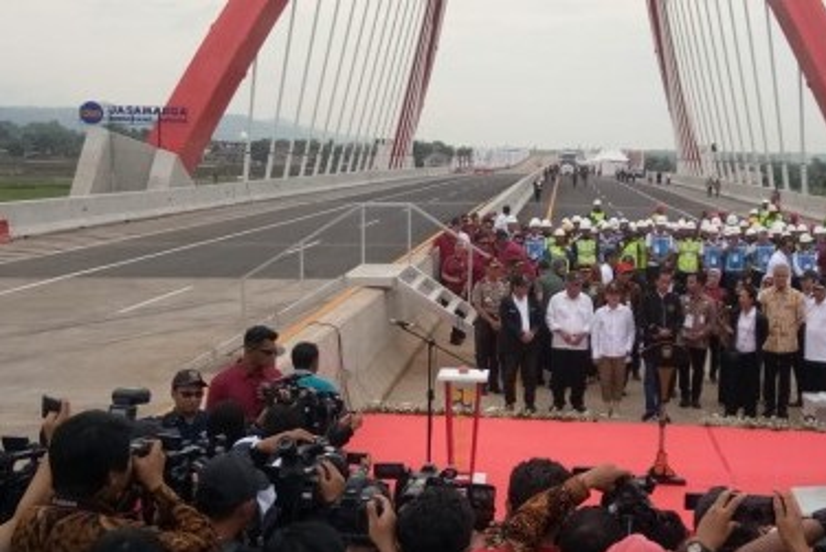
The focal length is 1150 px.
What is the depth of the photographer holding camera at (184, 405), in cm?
628.9
